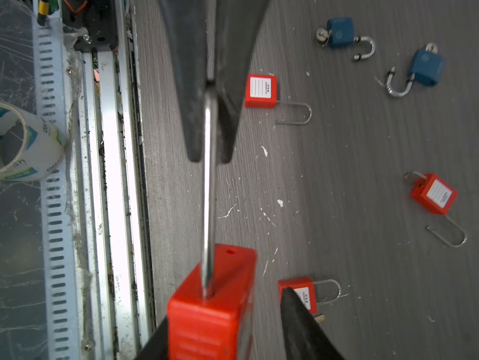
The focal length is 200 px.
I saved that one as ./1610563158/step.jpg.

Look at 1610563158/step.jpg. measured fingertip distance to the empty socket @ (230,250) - 1.0 in
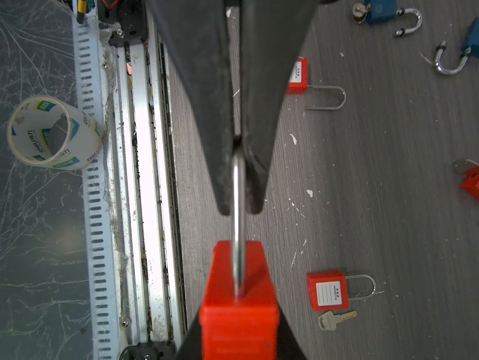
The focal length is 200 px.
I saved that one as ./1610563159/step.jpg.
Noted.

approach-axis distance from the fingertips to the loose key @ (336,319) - 4.0 in
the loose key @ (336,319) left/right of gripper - right
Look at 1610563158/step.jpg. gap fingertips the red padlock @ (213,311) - 1.7 in
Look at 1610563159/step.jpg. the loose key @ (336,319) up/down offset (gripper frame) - down: 7.5 in
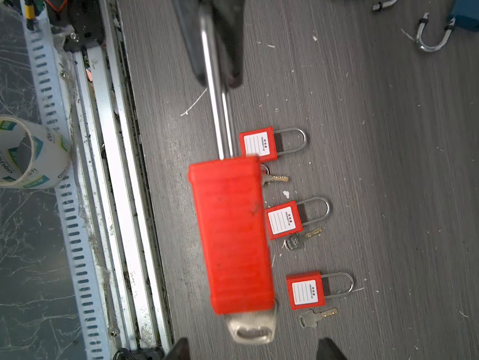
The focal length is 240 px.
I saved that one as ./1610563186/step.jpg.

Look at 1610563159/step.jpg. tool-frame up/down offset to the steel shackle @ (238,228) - up: 2.0 in
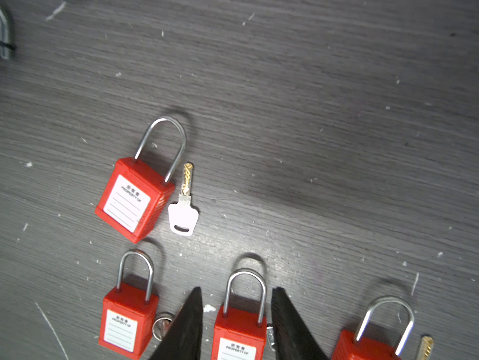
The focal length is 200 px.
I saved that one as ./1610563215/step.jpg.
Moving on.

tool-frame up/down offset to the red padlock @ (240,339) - down: 2.9 in
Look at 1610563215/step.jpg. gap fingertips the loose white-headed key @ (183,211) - 3.2 in
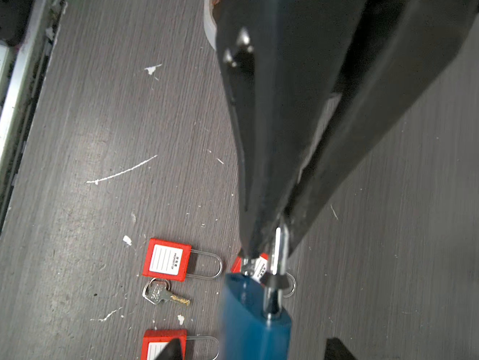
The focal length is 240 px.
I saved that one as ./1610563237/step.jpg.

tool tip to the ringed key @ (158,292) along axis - 5.9 in
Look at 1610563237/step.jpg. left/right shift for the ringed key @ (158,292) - left: 4.4 in
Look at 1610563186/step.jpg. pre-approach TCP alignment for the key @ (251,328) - left: 0.0 in; up: 0.7 in
